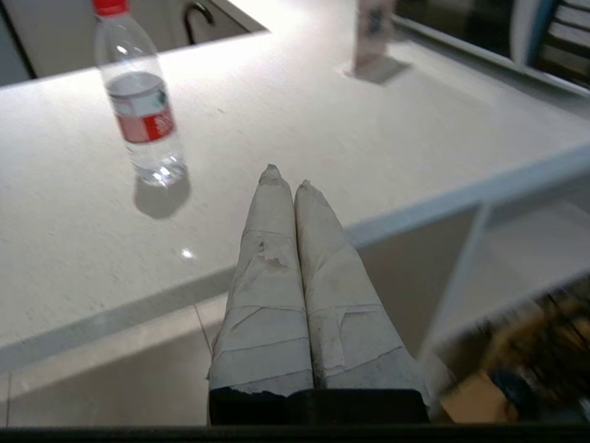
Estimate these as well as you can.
Out of point (x=71, y=181) and the bottle located at (x=140, y=104), the one further from the camera is point (x=71, y=181).
Out of point (x=153, y=258) and point (x=185, y=125), the one further from the camera is point (x=185, y=125).
Out of point (x=36, y=109) and point (x=338, y=186), the one further from the camera is point (x=36, y=109).
Out of point (x=571, y=244) and point (x=2, y=179), the one further from the camera is point (x=571, y=244).
The segment joining the bottle located at (x=140, y=104) and point (x=571, y=244) has a length of 38 in.
Going straight from point (x=338, y=186) to point (x=71, y=181) covers 13 in.
The distance separating point (x=36, y=109) and point (x=2, y=179) is roughly 8 in.
The distance separating point (x=153, y=258) and point (x=185, y=125) is roughly 10 in.
